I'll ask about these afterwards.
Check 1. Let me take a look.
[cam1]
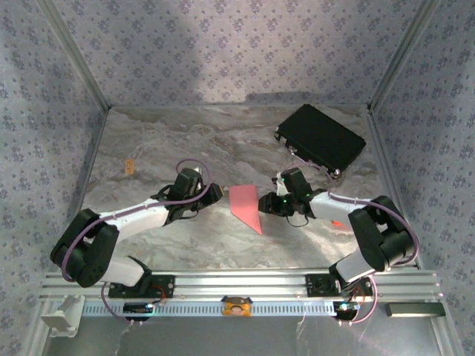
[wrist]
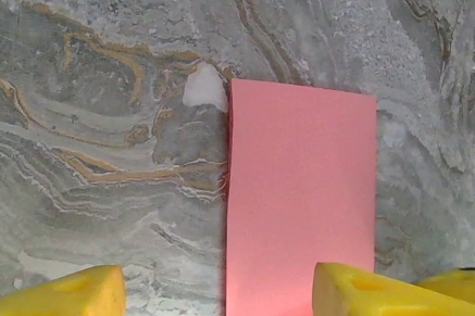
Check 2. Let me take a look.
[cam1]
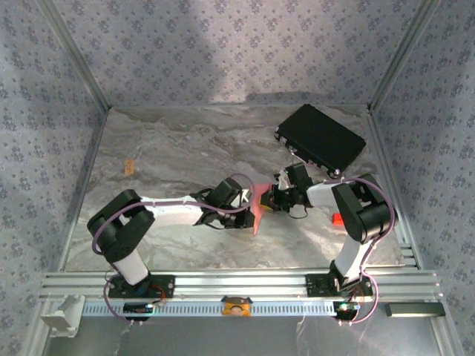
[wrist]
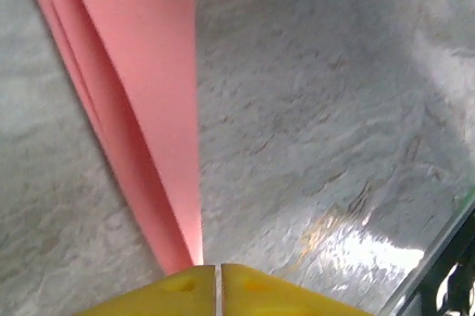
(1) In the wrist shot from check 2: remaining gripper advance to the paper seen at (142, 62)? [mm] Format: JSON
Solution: {"result_mm": 35}
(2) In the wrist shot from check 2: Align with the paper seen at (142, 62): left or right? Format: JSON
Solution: {"result": "left"}
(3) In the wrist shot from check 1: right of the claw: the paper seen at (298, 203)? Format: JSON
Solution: {"result": true}
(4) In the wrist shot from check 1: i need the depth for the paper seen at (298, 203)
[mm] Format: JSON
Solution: {"result_mm": 189}
